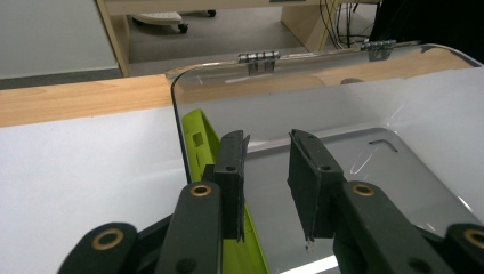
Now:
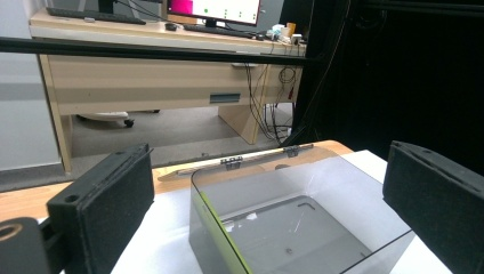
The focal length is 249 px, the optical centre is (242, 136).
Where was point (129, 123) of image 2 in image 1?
[183, 28]
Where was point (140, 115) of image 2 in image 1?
[195, 20]
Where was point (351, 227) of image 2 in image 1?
[458, 189]
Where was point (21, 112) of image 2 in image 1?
[71, 11]
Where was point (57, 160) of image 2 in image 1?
[114, 65]
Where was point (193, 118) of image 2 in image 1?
[252, 23]
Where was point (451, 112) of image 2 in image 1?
out of view
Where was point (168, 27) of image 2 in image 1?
out of view
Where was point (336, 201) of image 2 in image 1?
[440, 144]
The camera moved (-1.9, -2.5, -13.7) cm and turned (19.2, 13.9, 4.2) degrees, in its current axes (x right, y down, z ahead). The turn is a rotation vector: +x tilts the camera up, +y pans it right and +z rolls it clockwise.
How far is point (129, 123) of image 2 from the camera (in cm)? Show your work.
Same point in image 1: (183, 28)
Lens distortion: small
With the camera's turn undone = (183, 28) rotated by (-19.2, -13.9, -4.2) degrees = (117, 119)
Shift in x = 117 - 129 = -12 px
Pixels from centre = 117 - 242 = -125 px
Depth = (focal length * move right - pixels from centre * move ahead) / shift = (249 * (-1.9) - (-125) * (-13.7)) / (-12) = (-473.1 - 1712.5) / (-12) = -2185.6 / (-12) = 182.1 cm
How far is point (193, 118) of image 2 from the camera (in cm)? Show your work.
Same point in image 1: (252, 23)
Lens distortion: small
With the camera's turn undone = (252, 23) rotated by (-19.2, -13.9, -4.2) degrees = (187, 114)
Shift in x = 187 - 193 = -6 px, too small to triangulate
Depth ≈ 216.4 cm
